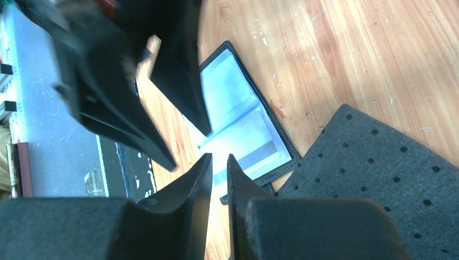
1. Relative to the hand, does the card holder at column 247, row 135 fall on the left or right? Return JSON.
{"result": "right"}
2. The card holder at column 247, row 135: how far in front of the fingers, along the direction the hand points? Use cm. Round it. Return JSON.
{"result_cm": 7}
